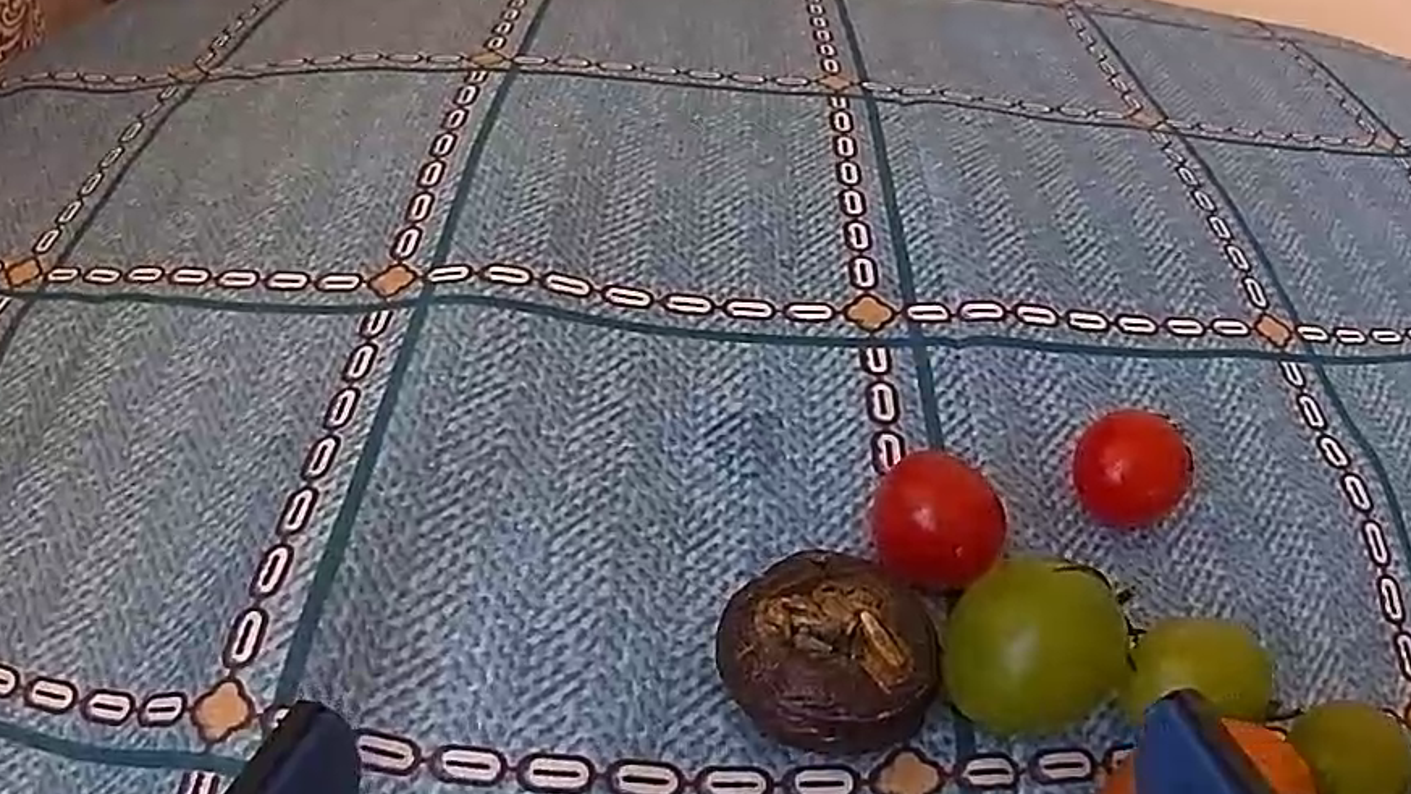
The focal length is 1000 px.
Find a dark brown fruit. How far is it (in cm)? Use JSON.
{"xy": [831, 654], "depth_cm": 16.7}
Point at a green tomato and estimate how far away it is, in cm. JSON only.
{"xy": [1038, 639], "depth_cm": 16.4}
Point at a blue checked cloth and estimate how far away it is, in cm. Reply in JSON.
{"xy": [391, 340], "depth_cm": 23.4}
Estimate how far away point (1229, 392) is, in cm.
24.9
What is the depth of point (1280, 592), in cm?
20.3
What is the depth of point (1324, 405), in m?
0.250
